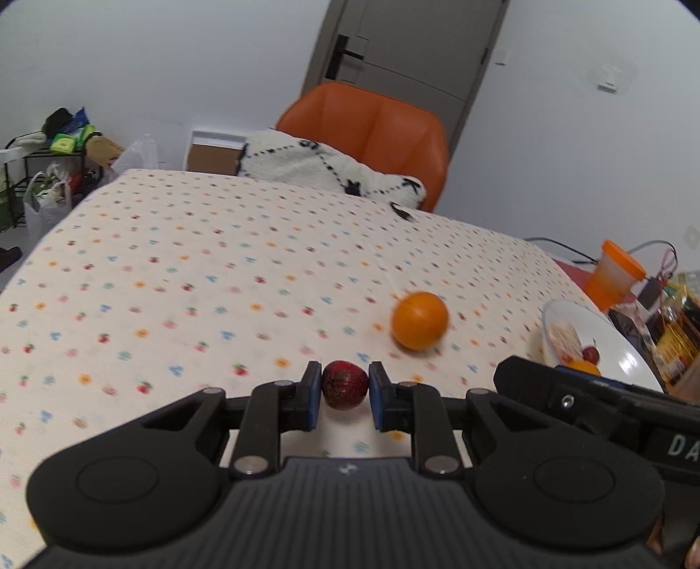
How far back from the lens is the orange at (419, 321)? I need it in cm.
roughly 21.4 cm
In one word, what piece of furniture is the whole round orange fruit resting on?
Table
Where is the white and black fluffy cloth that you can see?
It is on the orange-brown chair at the far side.
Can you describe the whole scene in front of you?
My black gripper is holding a small, round, dark red object above a cream table with a colourful dotted pattern. An orange sits on the table beyond it, with a white bowl, an orange cup and some packets on the right. In the background there is an orange-brown chair with a white and black cloth on it, and a grey door.
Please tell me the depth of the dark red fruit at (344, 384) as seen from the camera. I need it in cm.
roughly 14.2 cm
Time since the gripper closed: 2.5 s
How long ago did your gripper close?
2.5 seconds ago
